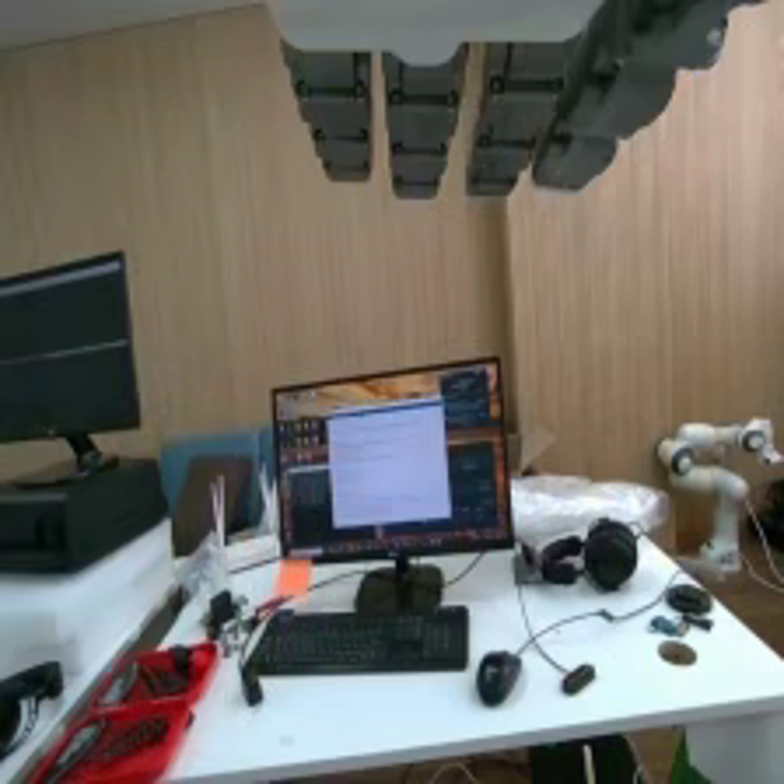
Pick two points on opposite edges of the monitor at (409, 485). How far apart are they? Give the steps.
Real span ≈ 51.3 cm
Endpoints: (281, 495), (505, 479)
Apparent span = √((505 − 281)² + (495 − 479)²) = 225 px
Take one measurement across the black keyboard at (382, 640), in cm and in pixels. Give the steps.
Real span ≈ 42.3 cm
Endpoints: (260, 644), (466, 638)
Apparent span = √((466 − 260)² + (644 − 638)²) = 206 px
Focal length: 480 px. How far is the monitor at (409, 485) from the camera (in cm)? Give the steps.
Depth = focal length × real span / apparent span = 480 × 51.3 / 225 = 109.4 cm
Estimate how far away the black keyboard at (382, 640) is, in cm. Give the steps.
Depth = focal length × real span / apparent span = 480 × 42.3 / 206 = 98.6 cm
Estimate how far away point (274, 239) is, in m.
2.677
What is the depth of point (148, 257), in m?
2.702
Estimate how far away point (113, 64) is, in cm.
263.8
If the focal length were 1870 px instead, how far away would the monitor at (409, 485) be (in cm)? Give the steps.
Depth = focal length × real span / apparent span = 1870 × 51.3 / 225 = 426.4 cm
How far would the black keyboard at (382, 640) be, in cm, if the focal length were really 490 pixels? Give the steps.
Depth = focal length × real span / apparent span = 490 × 42.3 / 206 = 100.6 cm
